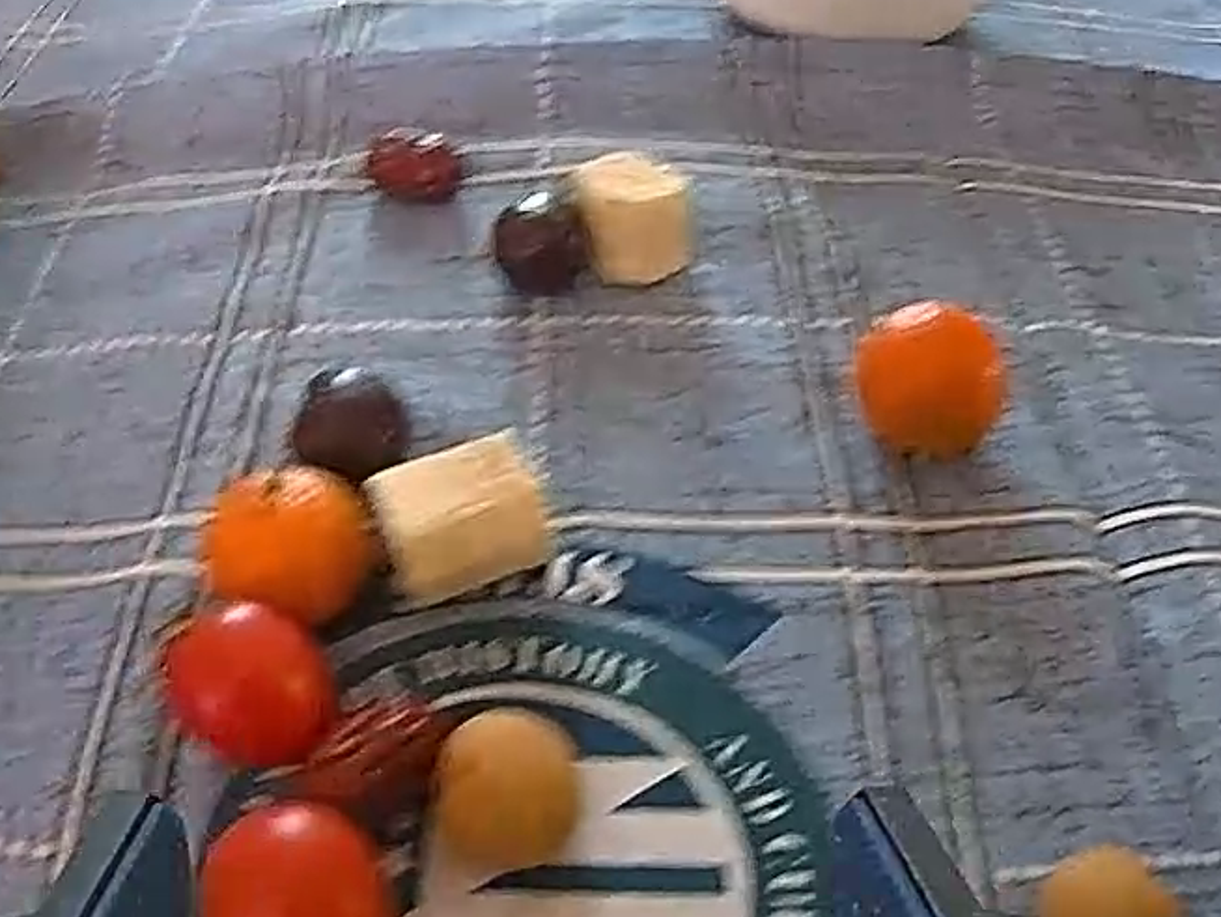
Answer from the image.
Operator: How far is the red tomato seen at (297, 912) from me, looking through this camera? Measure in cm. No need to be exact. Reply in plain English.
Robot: The camera depth at the red tomato seen at (297, 912) is 17 cm.
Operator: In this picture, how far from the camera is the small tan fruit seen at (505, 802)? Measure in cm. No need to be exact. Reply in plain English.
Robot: The range from the camera to the small tan fruit seen at (505, 802) is 19 cm.
